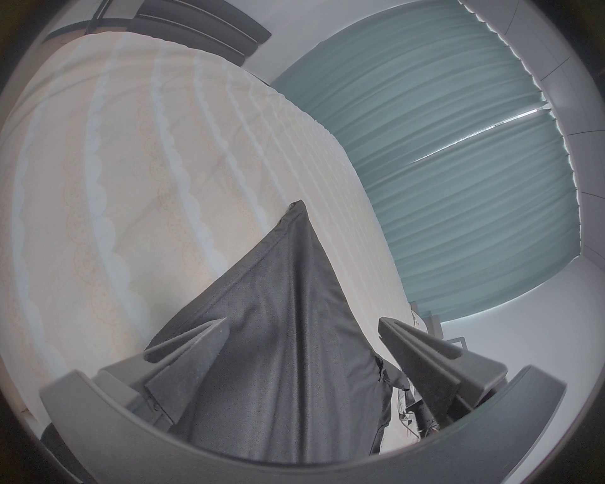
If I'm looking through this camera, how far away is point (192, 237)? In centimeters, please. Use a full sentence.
The distance between the camera and point (192, 237) comes out to 12.5 cm.
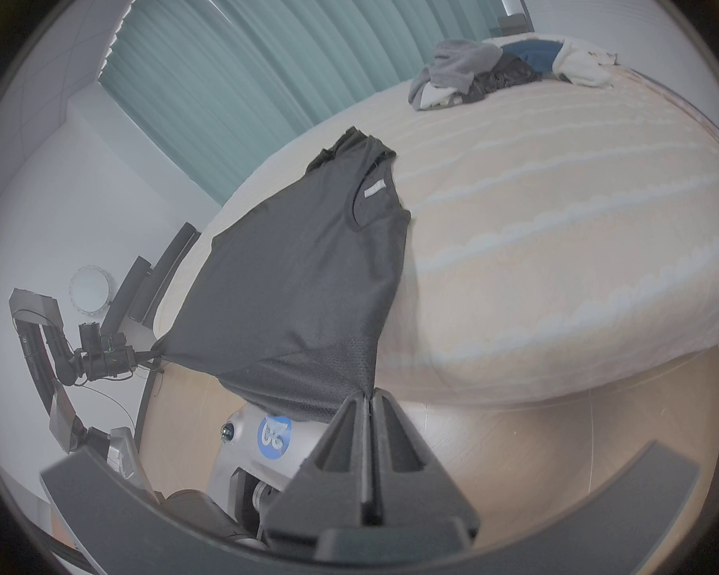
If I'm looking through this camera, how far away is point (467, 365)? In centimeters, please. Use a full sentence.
The distance between the camera and point (467, 365) comes out to 13.2 cm.
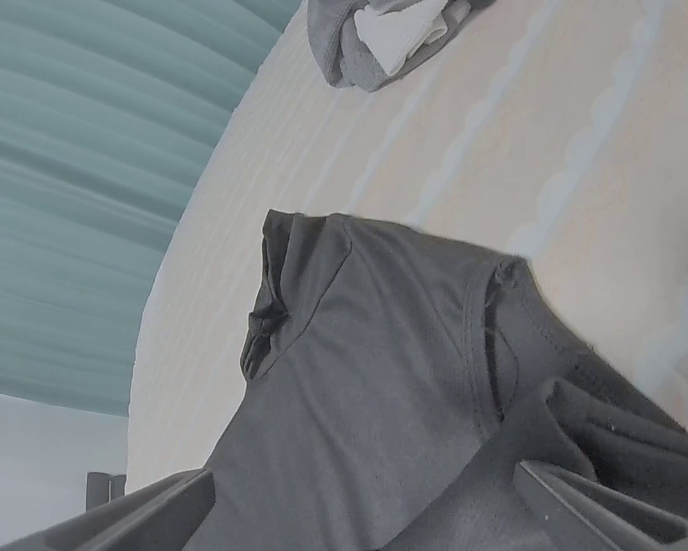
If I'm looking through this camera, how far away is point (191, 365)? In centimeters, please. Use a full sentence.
The distance between the camera and point (191, 365) comes out to 49.3 cm.
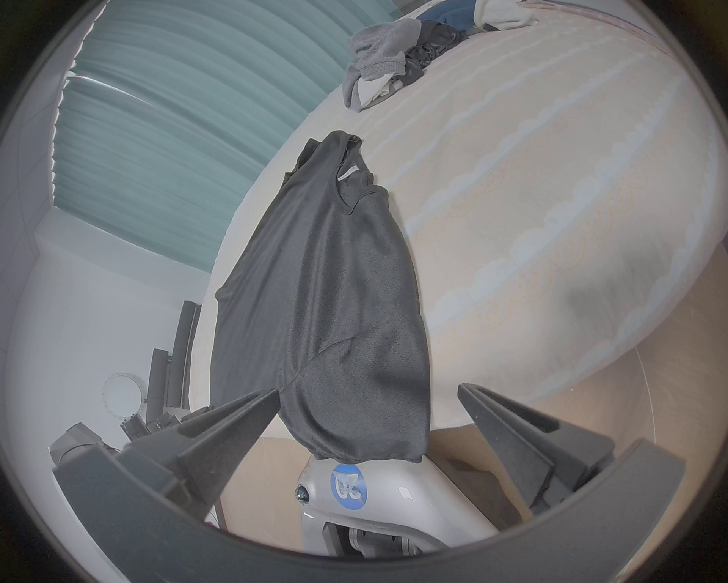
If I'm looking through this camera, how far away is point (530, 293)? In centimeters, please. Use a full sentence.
The distance between the camera and point (530, 293) comes out to 8.8 cm.
